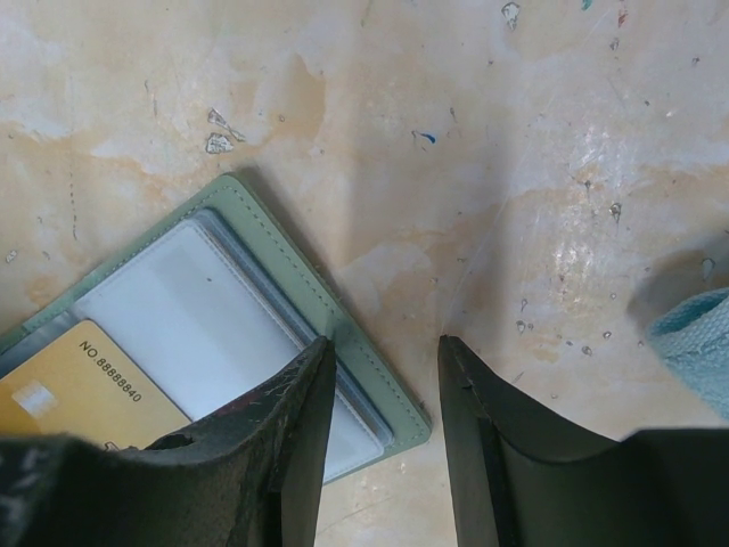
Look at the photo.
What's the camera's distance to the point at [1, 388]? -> I'd estimate 157 mm.
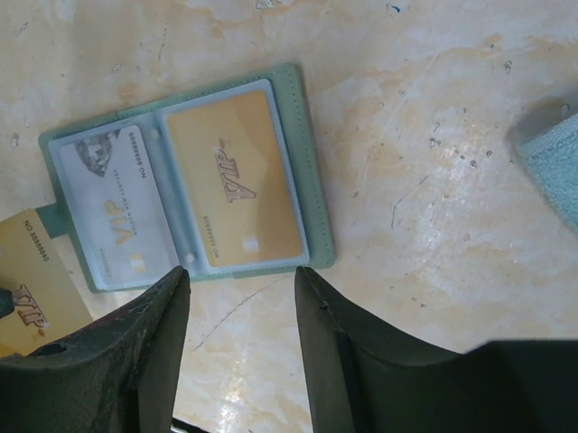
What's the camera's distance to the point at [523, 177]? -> I'd estimate 185 mm.
